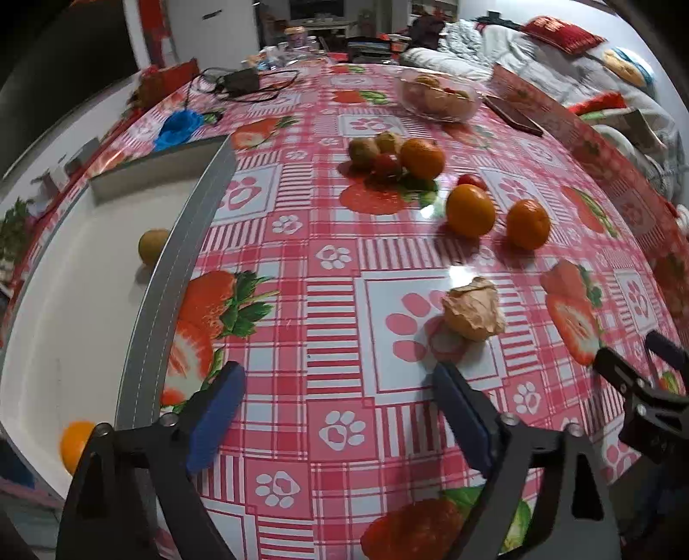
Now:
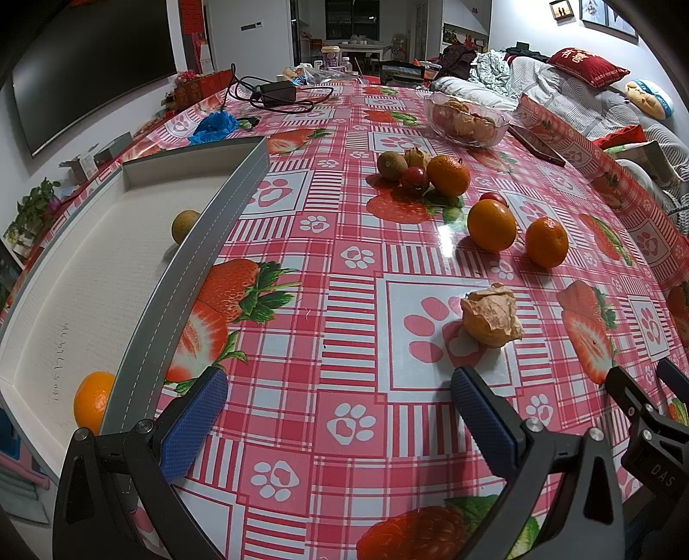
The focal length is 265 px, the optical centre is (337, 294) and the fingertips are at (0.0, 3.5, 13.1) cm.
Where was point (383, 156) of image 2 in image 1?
[353, 143]
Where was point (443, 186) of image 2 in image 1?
[418, 170]
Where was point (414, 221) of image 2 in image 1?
[389, 211]
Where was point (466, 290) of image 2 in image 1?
[447, 283]
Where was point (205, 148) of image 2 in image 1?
[169, 153]
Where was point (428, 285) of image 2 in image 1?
[408, 280]
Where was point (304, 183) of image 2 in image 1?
[273, 180]
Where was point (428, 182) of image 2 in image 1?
[402, 167]
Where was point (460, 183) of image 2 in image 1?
[436, 166]
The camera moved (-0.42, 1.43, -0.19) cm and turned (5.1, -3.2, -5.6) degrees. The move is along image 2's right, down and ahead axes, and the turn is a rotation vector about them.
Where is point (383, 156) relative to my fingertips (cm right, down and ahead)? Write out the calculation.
Match in image 1: (353, 143)
Lens distortion: too large to triangulate
Estimated depth ≈ 19.9 cm
Right of the camera ≈ 3.8 cm
Down from the camera ≈ -11.5 cm
Offset = (right, down, depth) - fingertips = (3.8, -11.5, 19.9) - (0.0, 3.5, 13.1) = (3.8, -15.0, 6.8) cm
Between the fingers? no
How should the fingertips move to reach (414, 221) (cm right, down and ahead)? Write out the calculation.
Match in image 1: (389, 211)
Lens distortion: small
Without the rotation = (389, 211) rotated by (-5.1, 3.2, 5.6) degrees = (410, 241)
Parallax in y = 241 - 221 = 20 px
Pixels from centre = 241 - 294 = -53 px
Depth = (focal length × move down - pixels from centre × move ahead) / parallax = (265 × 1.43 - (-53) × (-0.19)) / 20 = (378.95 - 10.07) / 20 = 368.88 / 20 = 18.4 cm
Right of the camera ≈ 5.6 cm
Down from the camera ≈ -5.3 cm
Offset = (right, down, depth) - fingertips = (5.6, -5.3, 18.4) - (0.0, 3.5, 13.1) = (5.6, -8.8, 5.3) cm
Between the fingers? no
